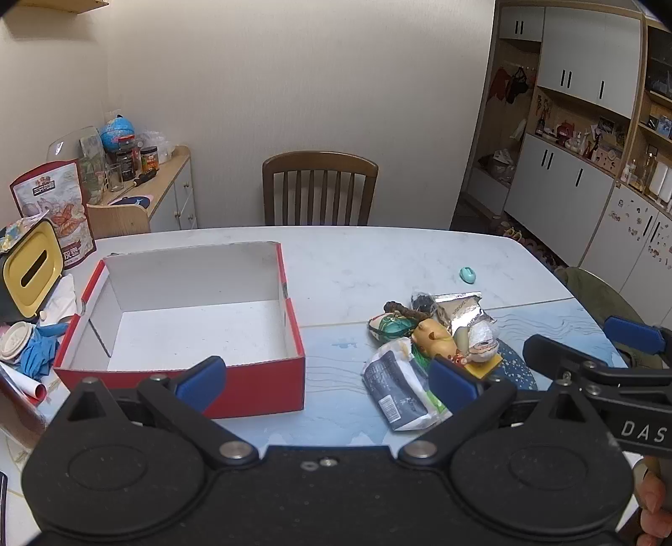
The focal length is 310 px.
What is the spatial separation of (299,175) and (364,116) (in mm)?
375

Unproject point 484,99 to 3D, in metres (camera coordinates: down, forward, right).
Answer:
(-1.865, 2.430, 1.545)

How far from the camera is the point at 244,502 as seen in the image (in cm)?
4.5

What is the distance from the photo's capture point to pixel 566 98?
1635 mm

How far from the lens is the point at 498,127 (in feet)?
8.311

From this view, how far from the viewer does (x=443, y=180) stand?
4.633ft

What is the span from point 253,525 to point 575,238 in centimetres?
256.5

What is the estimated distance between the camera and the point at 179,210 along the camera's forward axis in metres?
0.956

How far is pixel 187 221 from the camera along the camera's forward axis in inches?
42.22

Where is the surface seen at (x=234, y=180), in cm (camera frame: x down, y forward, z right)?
(-44.3, 121.6, -39.8)

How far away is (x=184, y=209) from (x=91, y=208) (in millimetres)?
464

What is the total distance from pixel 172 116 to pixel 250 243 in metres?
0.949

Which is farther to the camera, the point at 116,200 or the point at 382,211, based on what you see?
the point at 382,211

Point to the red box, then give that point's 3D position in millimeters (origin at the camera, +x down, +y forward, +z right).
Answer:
(185, 319), at (51, 447, -223)

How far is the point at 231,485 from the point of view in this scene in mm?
48

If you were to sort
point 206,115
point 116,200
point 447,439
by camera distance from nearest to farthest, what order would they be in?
point 447,439 → point 116,200 → point 206,115

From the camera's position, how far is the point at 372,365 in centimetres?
38.4

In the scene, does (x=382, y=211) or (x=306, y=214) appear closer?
(x=306, y=214)

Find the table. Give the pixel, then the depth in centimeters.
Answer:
(378, 260), 62.5 centimeters
